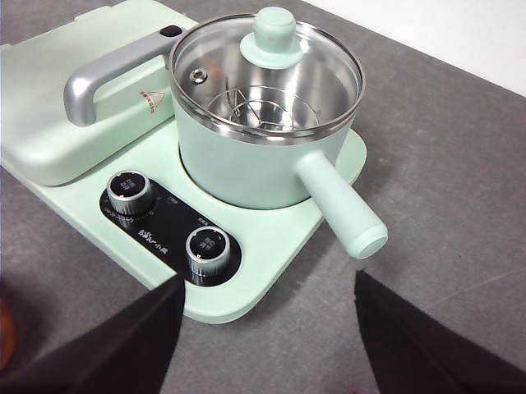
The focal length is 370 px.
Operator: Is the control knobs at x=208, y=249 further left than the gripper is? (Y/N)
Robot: Y
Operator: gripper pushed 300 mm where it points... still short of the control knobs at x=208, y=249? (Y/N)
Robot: N
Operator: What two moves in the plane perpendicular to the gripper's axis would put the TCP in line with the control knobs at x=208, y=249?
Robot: left 47 mm, then down 66 mm
